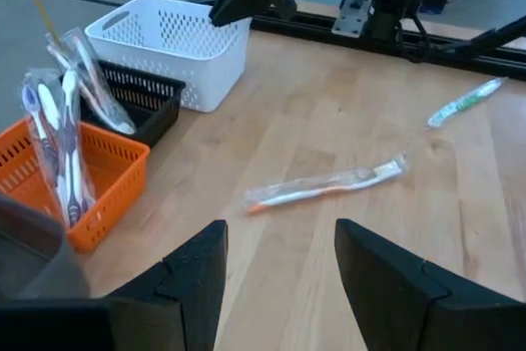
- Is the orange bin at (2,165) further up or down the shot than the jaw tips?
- up
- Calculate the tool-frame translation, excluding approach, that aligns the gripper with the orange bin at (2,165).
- 0.265 metres left and 0.050 metres down
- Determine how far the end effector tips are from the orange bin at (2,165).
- 0.346 metres
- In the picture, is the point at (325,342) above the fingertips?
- no
